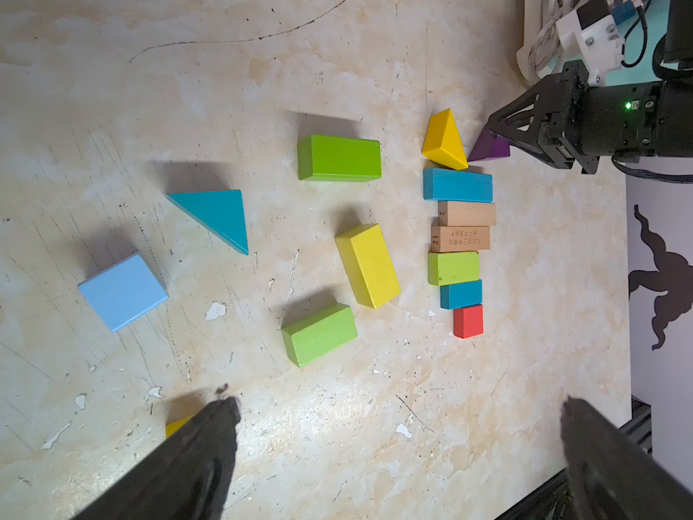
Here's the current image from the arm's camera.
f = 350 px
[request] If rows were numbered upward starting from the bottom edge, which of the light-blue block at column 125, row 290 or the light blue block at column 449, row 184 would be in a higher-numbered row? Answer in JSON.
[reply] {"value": "the light blue block"}
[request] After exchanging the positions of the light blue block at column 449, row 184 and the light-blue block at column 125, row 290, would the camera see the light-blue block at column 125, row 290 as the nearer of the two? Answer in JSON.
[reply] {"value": "no"}
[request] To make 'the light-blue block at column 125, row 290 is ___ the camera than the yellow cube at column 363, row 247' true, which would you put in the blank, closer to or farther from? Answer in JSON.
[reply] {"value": "closer to"}
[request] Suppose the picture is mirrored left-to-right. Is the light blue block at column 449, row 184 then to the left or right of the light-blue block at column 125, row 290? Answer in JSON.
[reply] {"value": "left"}
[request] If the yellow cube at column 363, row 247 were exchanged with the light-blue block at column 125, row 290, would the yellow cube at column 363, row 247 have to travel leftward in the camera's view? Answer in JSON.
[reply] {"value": "yes"}
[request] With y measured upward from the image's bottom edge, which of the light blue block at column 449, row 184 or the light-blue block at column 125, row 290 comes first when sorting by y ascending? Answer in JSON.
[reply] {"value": "the light-blue block"}
